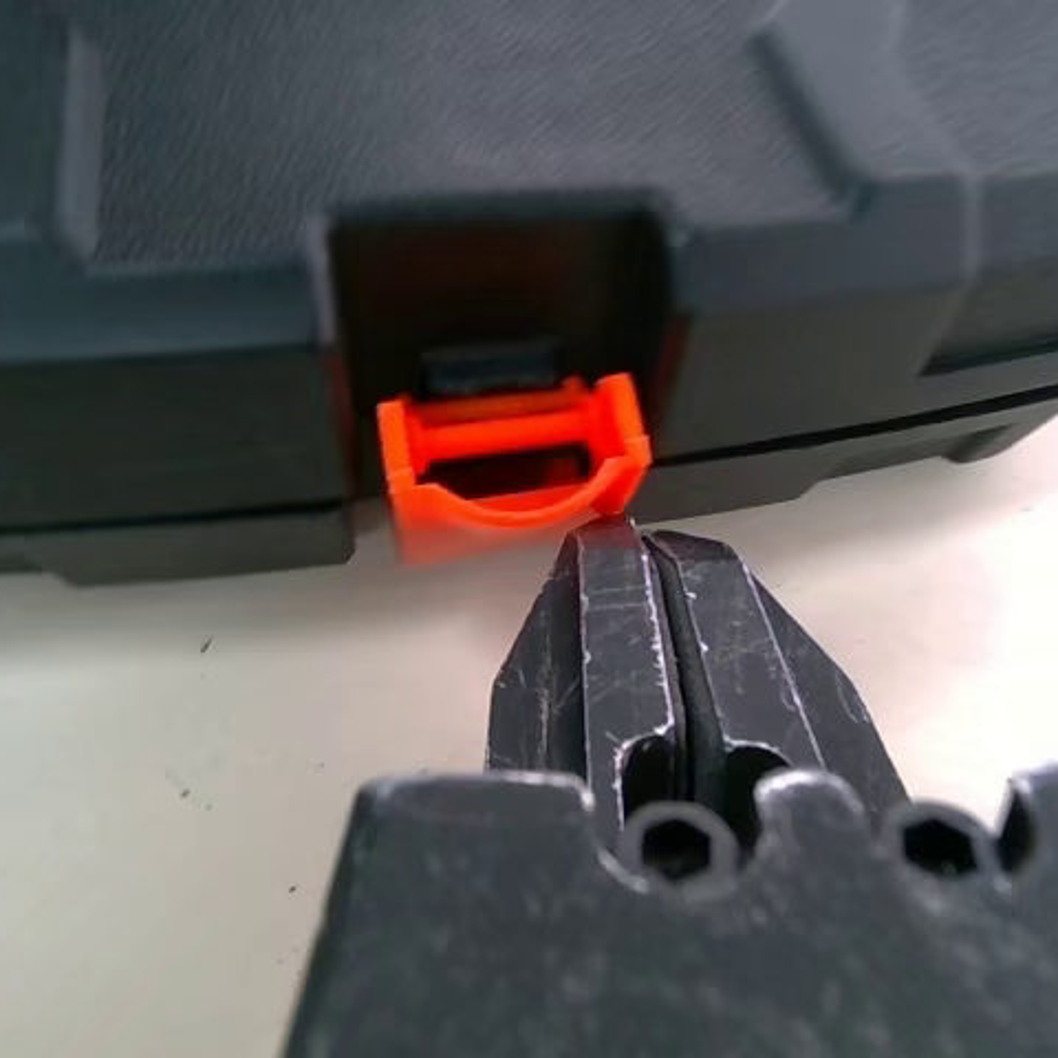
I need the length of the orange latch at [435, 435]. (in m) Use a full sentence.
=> The length of the orange latch at [435, 435] is about 0.028 m.
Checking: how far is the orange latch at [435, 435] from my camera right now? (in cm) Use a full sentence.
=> The distance between the lens and the orange latch at [435, 435] is 9.9 cm.
